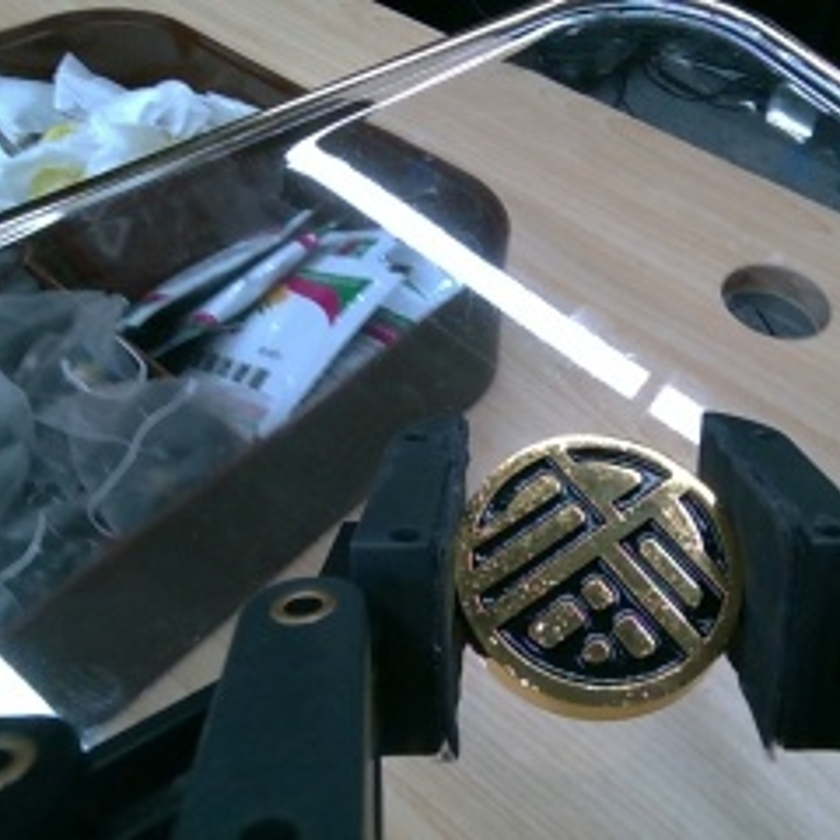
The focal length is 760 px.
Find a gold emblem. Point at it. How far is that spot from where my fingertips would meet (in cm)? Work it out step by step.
Where the fingertips would meet: pixel (580, 464), depth ≈ 11.2 cm
Gold emblem: pixel (596, 568), depth ≈ 8.6 cm
Forward = object depth - fingertip depth = 8.6 - 11.2 = -2.6 cm
Right of the fingertips ≈ 0.0 cm
Down from the fingertips ≈ 1.0 cm
Distance = √(forward² + right² + down²) = √((-2.6)² + 0.0² + 1.0²) = 2.8 cm
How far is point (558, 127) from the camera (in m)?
0.424
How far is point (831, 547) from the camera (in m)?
0.071
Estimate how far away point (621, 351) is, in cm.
31.8
